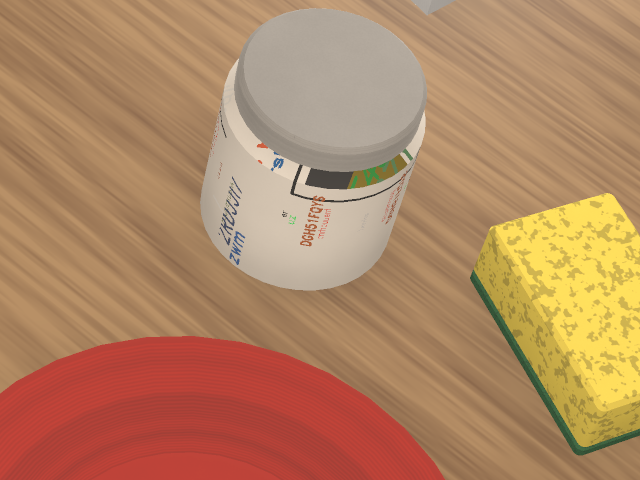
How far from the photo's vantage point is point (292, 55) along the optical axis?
836mm

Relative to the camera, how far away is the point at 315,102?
2.702 ft

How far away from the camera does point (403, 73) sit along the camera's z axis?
84.2 centimetres

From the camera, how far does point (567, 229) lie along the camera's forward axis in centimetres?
88.5

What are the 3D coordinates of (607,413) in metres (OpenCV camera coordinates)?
(0.117, 0.070, 0.836)

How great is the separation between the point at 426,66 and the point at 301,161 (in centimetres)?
17.9

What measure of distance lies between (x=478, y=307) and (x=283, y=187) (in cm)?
12.1

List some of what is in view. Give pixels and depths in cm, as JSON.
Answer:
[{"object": "jar", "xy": [313, 148], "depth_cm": 81.1}]

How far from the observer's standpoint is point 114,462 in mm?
815

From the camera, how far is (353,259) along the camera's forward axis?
872 mm

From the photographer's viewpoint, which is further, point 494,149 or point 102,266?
point 494,149

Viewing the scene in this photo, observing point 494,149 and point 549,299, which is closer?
point 549,299

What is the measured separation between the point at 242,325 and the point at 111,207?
0.264ft

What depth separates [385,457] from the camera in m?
0.827

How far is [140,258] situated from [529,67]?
0.746 feet

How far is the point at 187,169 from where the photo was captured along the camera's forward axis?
0.916m

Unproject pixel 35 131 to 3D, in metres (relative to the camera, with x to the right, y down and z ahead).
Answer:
(-0.126, -0.048, 0.913)

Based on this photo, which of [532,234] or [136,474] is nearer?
[136,474]
